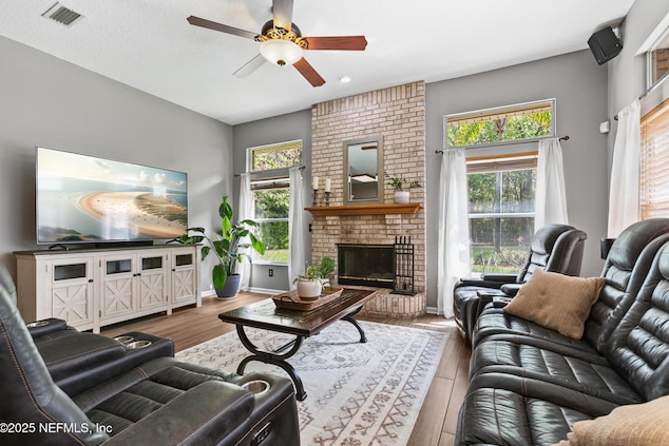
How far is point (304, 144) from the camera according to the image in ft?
16.4

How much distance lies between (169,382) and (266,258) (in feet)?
13.4

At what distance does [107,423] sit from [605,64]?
489 centimetres

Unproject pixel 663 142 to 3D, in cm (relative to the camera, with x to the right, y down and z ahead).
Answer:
(247, -60, 234)

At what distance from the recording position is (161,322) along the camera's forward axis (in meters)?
3.74

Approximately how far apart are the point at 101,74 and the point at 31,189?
1.59 meters

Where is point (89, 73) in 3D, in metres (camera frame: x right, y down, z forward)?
(-2.93, -1.79, 3.71)

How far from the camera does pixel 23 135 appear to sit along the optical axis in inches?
127

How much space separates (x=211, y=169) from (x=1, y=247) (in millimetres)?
2809

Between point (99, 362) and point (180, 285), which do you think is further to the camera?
point (180, 285)

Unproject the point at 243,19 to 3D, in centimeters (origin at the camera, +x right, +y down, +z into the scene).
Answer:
(-82, -183, 279)

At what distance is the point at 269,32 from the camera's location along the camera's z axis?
2.33m

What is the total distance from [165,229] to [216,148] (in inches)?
72.8

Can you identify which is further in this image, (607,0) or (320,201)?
(320,201)

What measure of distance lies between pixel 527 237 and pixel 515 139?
3.78 feet

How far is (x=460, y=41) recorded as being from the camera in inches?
124

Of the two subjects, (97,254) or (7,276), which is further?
(97,254)

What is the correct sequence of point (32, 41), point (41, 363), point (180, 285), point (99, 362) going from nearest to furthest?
point (41, 363)
point (99, 362)
point (32, 41)
point (180, 285)

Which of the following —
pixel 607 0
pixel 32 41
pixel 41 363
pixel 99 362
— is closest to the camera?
pixel 41 363

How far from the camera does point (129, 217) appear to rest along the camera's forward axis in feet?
12.6

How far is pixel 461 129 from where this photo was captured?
3.97 m

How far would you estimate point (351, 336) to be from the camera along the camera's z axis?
123 inches

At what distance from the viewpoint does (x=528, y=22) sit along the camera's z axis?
288 cm
